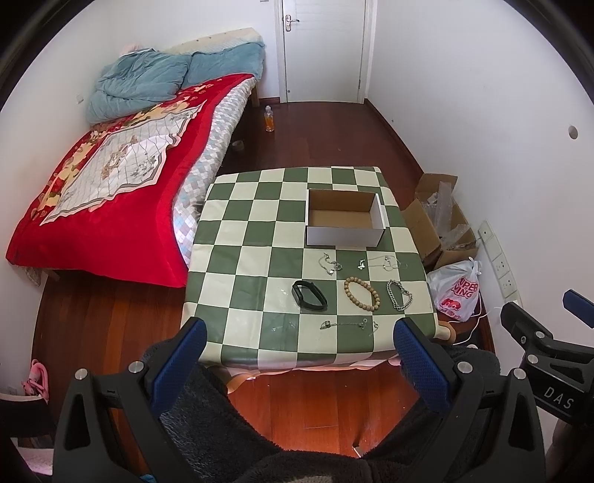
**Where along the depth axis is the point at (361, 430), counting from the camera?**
61.5 cm

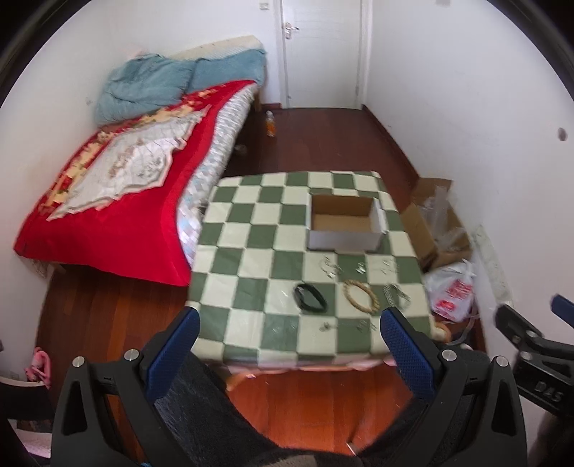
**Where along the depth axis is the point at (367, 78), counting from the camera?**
175.4 cm

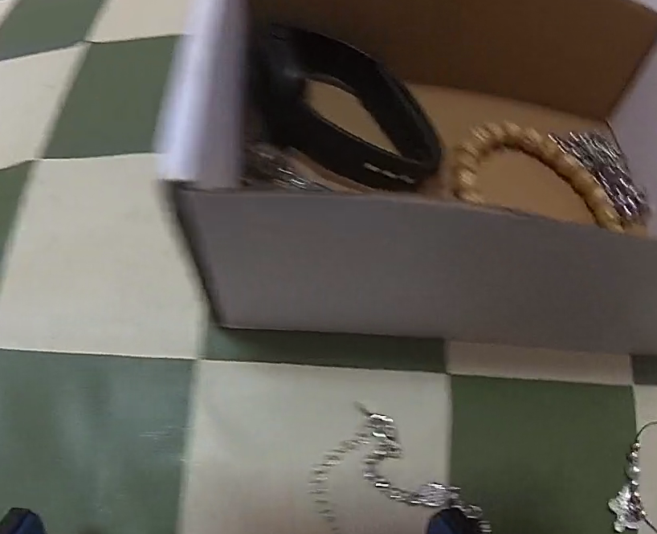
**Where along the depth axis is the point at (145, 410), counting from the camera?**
12.9 cm

